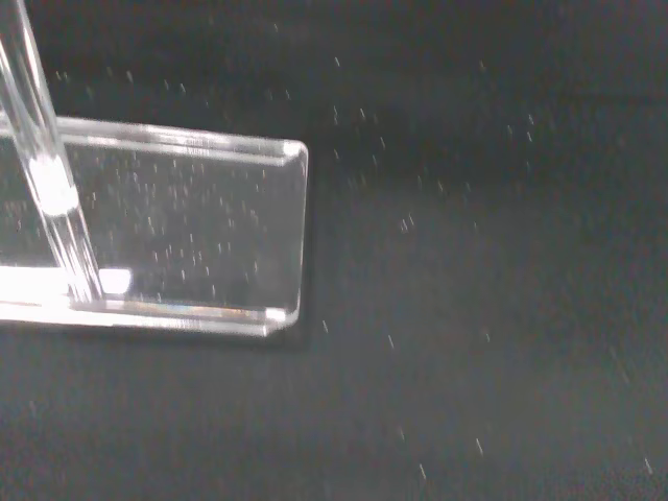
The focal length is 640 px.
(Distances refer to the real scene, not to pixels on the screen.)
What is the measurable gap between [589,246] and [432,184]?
75 mm

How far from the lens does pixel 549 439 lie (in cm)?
23.2

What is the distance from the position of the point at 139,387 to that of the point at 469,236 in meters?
0.150

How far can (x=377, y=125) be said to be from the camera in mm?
320

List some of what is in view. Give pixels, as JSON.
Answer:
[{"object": "upright clear rod", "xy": [47, 167]}]

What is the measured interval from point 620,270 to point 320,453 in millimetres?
157

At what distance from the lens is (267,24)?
360 millimetres

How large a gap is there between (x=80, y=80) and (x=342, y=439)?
0.217 meters

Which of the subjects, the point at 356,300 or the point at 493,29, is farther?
the point at 493,29

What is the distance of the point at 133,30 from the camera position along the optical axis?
342mm

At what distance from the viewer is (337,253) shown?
0.268m

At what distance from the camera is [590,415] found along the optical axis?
239 mm

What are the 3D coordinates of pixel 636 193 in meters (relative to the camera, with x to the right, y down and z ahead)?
(0.146, -0.028, 0.313)

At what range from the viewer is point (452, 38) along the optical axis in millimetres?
375

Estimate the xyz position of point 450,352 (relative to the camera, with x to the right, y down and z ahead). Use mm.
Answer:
(44, 39, 245)

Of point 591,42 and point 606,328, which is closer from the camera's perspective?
point 606,328

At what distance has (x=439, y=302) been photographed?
259 mm
